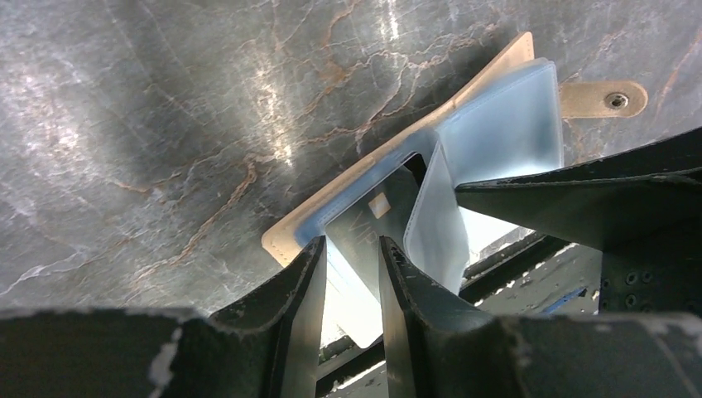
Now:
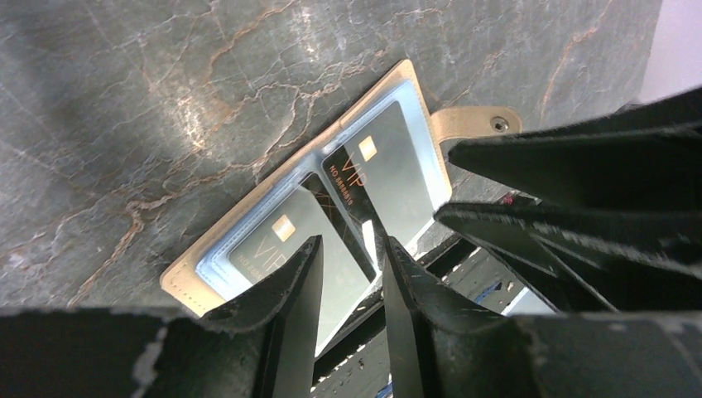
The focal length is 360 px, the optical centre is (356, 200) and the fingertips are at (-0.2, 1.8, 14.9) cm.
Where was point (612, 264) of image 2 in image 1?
out of view
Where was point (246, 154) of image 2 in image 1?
[351, 119]
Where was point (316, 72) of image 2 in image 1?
[426, 42]
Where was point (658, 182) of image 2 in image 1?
out of view
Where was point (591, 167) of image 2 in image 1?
out of view
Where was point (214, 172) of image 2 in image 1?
[322, 134]
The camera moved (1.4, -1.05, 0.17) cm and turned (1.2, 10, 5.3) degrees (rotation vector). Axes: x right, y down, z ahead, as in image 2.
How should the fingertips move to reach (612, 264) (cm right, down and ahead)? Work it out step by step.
Same point in image 1: out of view, so can't triangulate
Depth ≈ 13.1 cm
Right of the camera = (x - centre x) · depth / focal length = (612 - 356) · 13.1 / 360 = 9.3 cm
Down from the camera = (y - centre y) · depth / focal length = (264 - 200) · 13.1 / 360 = 2.3 cm
From the fingertips = (right, down, depth) - fingertips = (9.3, 2.3, 13.1) - (-0.2, 1.8, 14.9) = (9.5, 0.5, -1.8) cm
Between the fingers? no
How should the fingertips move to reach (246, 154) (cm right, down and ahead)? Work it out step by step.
Same point in image 1: (351, 119)
Lens distortion: small
With the camera's turn undone = (351, 119) rotated by (-1.2, -10, -5.3) degrees = (280, 129)
Shift in x = 280 - 246 = 34 px
Pixels from centre = 280 - 356 = -76 px
Depth = (focal length · move right - pixels from centre · move ahead) / shift = (360 · 1.4 - (-76) · 0.17) / 34 = (504 - (-12.92)) / 34 = 516.92 / 34 = 15.2 cm
Right of the camera = (x - centre x) · depth / focal length = (246 - 356) · 15.2 / 360 = -4.6 cm
Down from the camera = (y - centre y) · depth / focal length = (154 - 200) · 15.2 / 360 = -1.9 cm
From the fingertips = (right, down, depth) - fingertips = (-4.6, -1.9, 15.2) - (-0.2, 1.8, 14.9) = (-4.4, -3.7, 0.3) cm
Between the fingers? no
